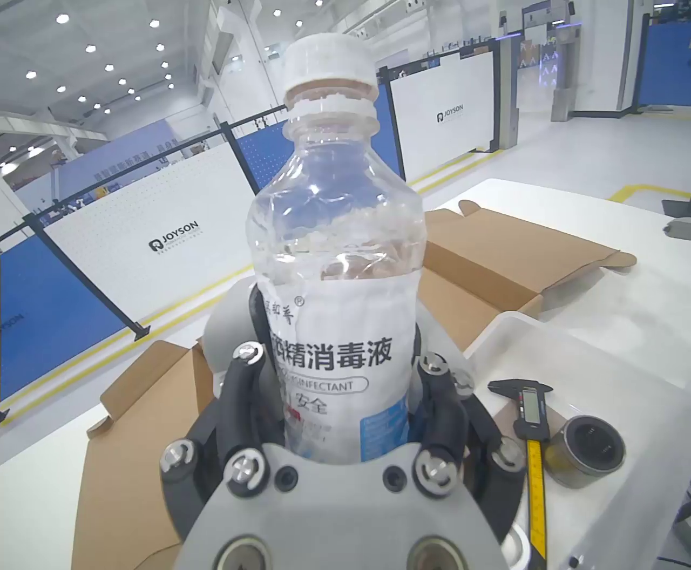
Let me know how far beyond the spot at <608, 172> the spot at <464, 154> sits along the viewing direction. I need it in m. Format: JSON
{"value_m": 1.12}

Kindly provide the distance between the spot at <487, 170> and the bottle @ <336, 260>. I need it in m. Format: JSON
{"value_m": 3.15}

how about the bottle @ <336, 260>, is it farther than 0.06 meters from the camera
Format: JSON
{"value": true}

